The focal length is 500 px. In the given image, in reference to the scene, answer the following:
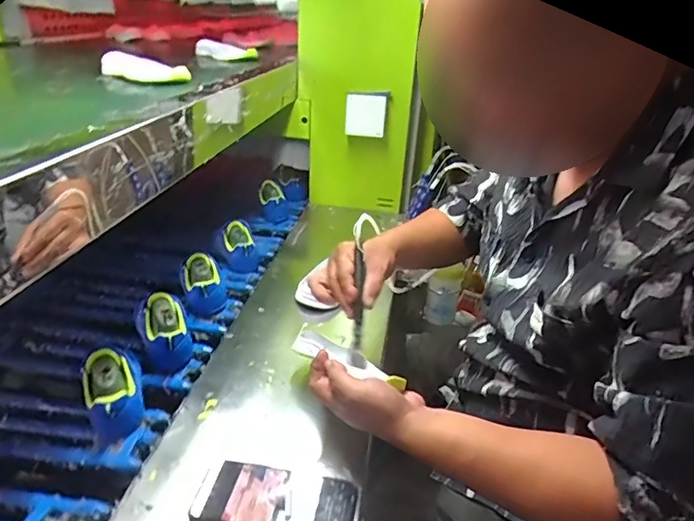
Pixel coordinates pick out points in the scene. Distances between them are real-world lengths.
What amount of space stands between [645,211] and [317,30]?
0.948 meters

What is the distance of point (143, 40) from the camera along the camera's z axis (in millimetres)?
1385

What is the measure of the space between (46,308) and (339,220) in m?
0.568

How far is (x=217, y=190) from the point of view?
3.871 ft

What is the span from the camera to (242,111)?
118.2 cm

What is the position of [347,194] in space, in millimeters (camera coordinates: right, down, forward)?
(1, -166, 1257)

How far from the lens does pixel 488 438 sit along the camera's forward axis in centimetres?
49.9

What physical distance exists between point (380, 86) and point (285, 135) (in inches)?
9.83

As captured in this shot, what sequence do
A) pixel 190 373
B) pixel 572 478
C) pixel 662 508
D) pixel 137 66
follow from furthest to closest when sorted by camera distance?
pixel 137 66 > pixel 190 373 > pixel 572 478 > pixel 662 508

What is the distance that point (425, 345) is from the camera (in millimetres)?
987

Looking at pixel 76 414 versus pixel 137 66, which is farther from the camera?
pixel 137 66

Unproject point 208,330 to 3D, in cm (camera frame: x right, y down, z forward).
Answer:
(-23.6, 11.9, 85.5)

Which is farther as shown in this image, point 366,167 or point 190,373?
point 366,167

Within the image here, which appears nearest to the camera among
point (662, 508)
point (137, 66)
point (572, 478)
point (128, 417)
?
point (662, 508)

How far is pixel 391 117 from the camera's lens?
1150mm

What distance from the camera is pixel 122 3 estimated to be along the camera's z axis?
1.647 metres

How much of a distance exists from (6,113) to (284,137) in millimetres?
675

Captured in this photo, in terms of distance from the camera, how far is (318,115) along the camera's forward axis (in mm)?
1148

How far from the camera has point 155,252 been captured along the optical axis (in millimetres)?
1035

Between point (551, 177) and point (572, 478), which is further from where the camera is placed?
point (551, 177)

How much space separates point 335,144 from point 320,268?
22.14 inches

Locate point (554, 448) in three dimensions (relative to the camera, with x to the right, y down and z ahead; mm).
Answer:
(197, 179, 479)

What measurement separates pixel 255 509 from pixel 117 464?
20.8 cm
